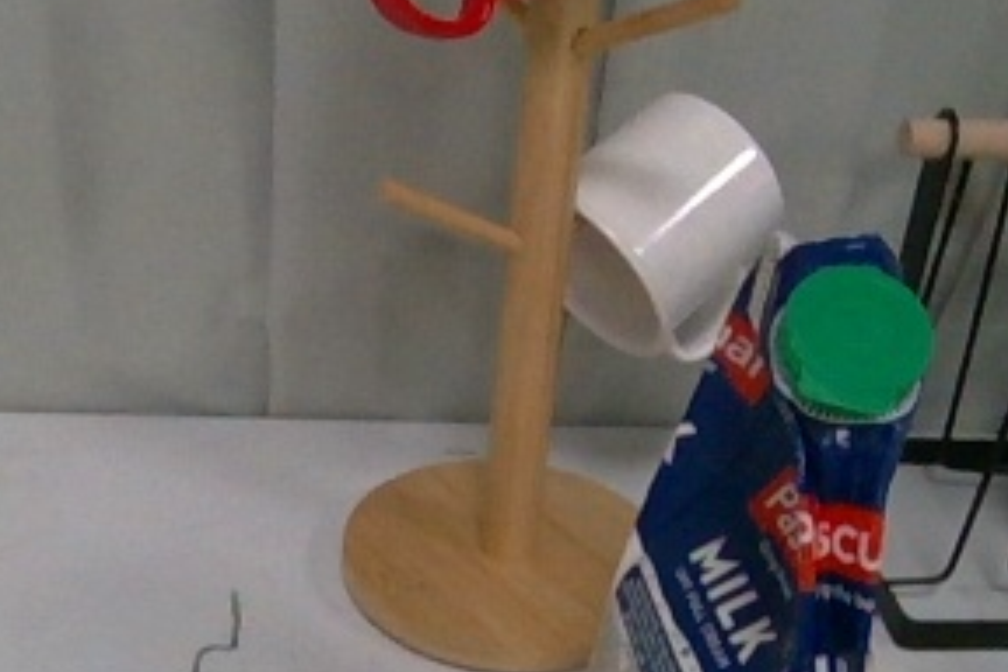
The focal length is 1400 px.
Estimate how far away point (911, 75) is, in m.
0.538
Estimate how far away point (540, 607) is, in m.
0.507
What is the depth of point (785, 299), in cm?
29.8
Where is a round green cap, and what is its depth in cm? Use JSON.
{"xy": [852, 323], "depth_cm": 28.3}
